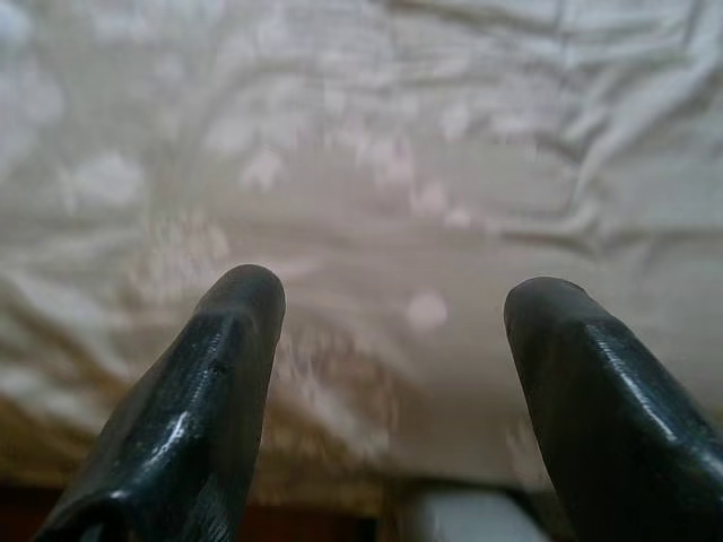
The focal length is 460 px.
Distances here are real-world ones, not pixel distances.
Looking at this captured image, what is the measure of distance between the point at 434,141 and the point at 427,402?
0.17 metres

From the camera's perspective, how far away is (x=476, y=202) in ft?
0.94

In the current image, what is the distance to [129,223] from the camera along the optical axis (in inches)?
11.04

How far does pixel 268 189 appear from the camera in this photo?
0.29 m

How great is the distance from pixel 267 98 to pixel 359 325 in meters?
0.18

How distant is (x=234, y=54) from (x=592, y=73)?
10.87 inches

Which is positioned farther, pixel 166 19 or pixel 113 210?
pixel 166 19

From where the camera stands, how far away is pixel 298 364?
24.9cm

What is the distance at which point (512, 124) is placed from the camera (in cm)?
31.9

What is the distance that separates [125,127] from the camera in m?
0.31

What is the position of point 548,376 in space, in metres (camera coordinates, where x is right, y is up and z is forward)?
(0.034, -0.019, 0.081)

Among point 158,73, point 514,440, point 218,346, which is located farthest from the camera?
point 158,73

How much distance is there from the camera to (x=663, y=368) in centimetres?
6.2

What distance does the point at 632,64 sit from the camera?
1.144ft

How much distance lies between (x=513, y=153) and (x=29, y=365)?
32.2 centimetres

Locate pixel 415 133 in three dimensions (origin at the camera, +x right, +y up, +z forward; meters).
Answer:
(0.040, 0.096, 0.314)

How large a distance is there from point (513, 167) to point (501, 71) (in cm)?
9.4

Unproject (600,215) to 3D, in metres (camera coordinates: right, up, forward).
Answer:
(0.154, 0.036, 0.285)

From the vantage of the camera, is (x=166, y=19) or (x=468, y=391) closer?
(x=468, y=391)

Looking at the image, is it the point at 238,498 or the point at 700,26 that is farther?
the point at 700,26

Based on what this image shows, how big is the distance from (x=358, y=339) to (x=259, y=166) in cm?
13.5

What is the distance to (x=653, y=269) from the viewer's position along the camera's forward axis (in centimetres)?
26.8

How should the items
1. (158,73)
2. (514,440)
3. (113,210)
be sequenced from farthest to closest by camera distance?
(158,73), (113,210), (514,440)
